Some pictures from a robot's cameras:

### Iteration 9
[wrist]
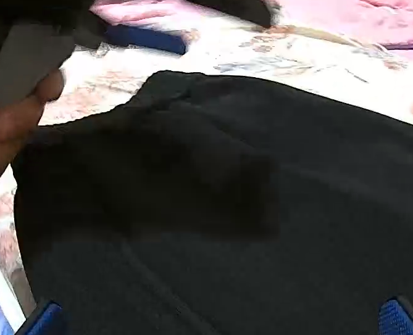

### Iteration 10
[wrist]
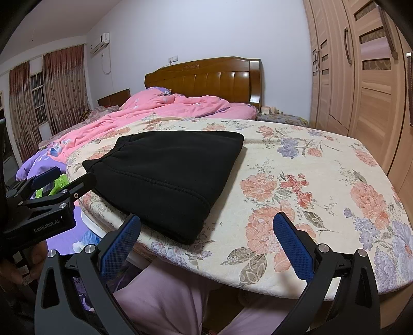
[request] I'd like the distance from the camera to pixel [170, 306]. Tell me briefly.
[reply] Around 21.9 cm.
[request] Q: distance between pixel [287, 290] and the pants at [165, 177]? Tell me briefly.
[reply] Somewhere around 22.3 cm.
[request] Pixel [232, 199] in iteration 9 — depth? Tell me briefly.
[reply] Maybe 20.0 cm.
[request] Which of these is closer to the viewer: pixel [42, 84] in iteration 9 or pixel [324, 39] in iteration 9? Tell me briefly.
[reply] The closer one is pixel [42, 84] in iteration 9.
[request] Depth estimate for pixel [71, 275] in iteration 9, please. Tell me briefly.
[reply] About 16.4 cm.
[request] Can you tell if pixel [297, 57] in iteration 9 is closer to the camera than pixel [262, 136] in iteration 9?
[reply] no
